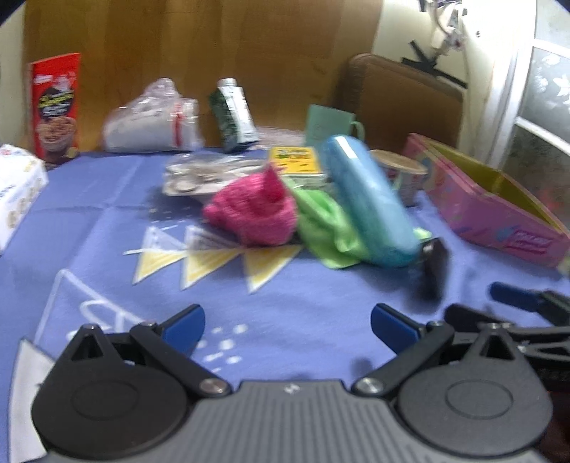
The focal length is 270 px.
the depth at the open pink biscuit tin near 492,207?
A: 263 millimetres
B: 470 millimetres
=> A
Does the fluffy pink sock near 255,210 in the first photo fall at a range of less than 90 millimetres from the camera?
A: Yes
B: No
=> B
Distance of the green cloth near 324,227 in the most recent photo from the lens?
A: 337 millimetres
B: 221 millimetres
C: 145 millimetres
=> B
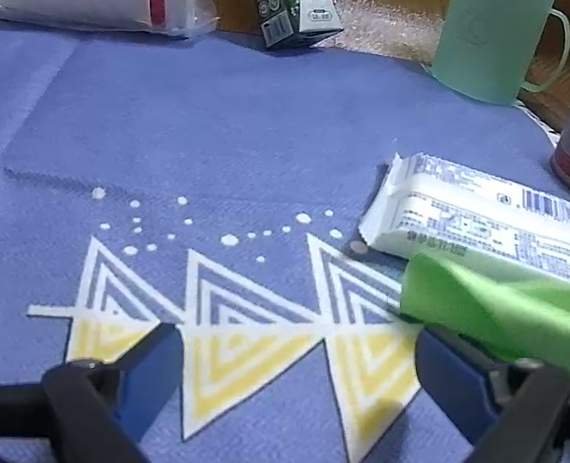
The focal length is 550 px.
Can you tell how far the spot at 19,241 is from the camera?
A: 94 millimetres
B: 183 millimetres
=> B
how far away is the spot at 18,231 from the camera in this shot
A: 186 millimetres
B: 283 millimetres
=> A
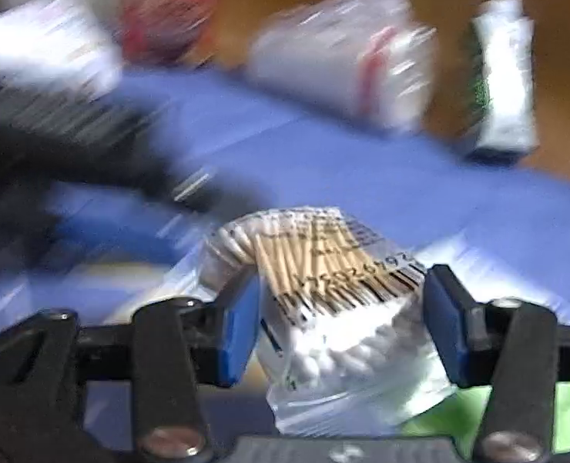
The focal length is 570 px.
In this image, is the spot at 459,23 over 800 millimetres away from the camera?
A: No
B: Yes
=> A
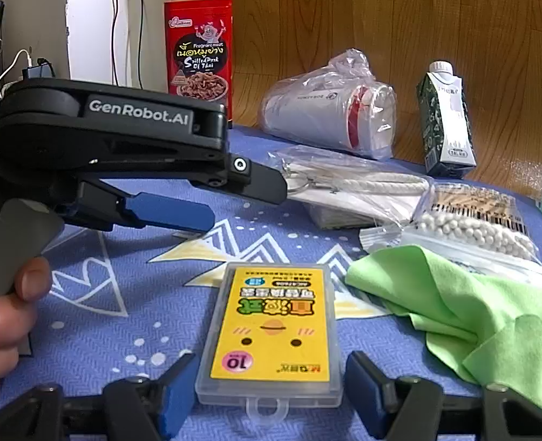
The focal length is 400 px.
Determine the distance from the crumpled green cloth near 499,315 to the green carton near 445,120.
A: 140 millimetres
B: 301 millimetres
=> B
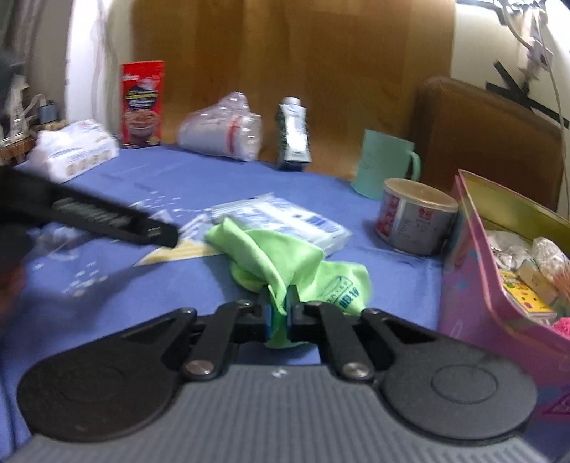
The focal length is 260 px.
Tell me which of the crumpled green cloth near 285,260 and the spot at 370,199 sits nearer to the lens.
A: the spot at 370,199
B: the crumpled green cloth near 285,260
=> B
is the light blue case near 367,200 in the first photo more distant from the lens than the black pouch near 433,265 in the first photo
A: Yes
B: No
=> A
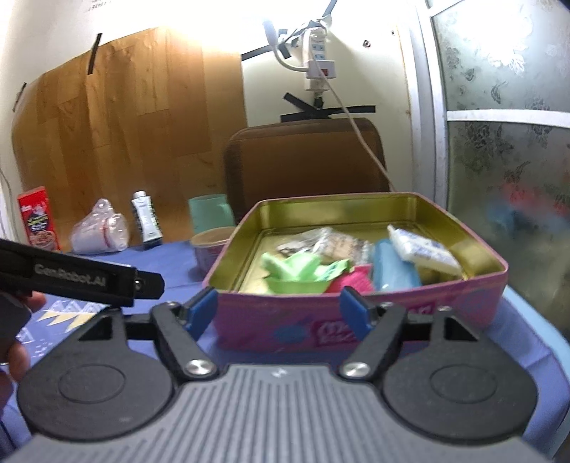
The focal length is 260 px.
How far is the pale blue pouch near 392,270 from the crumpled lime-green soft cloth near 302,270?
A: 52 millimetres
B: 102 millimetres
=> B
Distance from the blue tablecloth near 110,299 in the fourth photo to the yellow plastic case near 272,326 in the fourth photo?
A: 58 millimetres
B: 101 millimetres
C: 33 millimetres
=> B
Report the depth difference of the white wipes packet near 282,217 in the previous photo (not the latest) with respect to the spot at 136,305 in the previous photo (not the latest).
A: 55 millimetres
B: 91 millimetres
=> B
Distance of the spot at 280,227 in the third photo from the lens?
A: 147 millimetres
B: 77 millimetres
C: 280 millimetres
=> A
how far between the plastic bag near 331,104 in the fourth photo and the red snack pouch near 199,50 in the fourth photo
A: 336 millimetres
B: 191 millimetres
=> B
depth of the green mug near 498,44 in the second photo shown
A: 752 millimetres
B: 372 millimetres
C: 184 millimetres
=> B
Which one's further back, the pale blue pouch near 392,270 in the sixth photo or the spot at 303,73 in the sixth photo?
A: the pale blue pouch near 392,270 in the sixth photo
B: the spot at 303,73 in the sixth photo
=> B
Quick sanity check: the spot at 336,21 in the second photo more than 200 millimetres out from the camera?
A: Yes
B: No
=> A
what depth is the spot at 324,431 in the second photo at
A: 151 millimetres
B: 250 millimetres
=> A
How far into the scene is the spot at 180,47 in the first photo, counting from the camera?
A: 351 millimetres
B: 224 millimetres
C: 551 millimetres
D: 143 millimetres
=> A
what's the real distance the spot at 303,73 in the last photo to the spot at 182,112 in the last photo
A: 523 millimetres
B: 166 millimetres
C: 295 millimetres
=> C
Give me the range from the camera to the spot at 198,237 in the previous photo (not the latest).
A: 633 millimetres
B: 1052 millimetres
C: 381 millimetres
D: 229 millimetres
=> D
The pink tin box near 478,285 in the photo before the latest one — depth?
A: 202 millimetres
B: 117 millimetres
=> B
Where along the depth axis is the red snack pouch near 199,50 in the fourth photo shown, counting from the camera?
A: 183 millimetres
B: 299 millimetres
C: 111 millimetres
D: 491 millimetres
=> D
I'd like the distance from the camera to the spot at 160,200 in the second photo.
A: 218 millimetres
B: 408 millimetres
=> A
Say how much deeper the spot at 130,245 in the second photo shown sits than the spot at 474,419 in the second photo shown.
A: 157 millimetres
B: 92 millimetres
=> B
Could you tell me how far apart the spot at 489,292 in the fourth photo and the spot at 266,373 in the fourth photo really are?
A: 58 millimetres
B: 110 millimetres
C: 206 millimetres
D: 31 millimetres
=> B
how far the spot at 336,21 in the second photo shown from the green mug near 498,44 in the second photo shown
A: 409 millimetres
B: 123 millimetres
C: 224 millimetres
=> B
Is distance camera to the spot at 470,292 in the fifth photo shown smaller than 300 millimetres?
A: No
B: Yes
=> B
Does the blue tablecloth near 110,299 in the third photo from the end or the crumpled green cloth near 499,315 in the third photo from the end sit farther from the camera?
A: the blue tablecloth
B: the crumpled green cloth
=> A
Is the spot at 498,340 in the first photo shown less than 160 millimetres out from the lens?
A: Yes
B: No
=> A
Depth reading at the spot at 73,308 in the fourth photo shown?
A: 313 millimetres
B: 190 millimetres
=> B
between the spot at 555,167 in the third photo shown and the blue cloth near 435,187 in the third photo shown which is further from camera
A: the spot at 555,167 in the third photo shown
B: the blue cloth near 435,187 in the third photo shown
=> A
